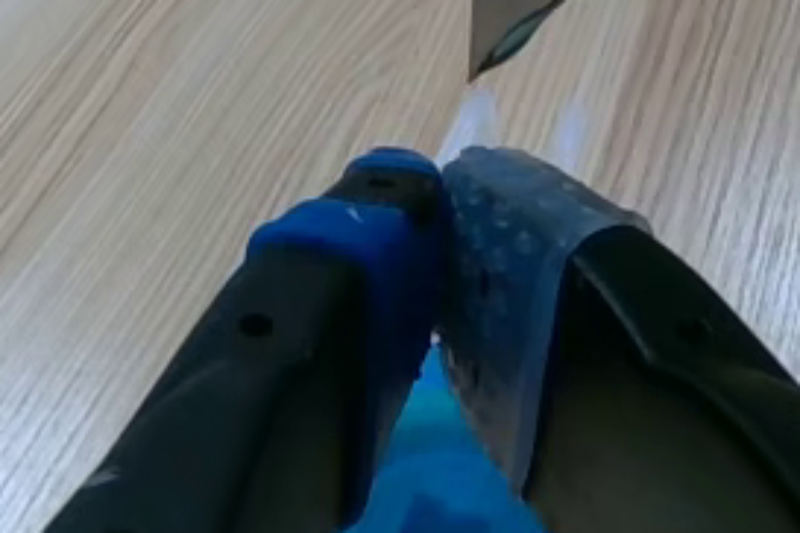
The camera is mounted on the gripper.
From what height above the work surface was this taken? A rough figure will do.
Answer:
26 cm.
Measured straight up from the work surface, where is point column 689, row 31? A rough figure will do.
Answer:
0 cm.
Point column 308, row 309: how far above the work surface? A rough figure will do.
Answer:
19 cm.
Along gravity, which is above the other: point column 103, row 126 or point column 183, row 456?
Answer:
Point column 183, row 456.
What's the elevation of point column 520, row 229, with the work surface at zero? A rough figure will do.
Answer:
18 cm.
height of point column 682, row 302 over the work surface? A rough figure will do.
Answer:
19 cm.
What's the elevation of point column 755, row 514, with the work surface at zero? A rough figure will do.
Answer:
19 cm.
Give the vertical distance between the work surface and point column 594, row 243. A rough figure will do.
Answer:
19 cm.
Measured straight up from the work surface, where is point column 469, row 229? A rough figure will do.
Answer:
18 cm.
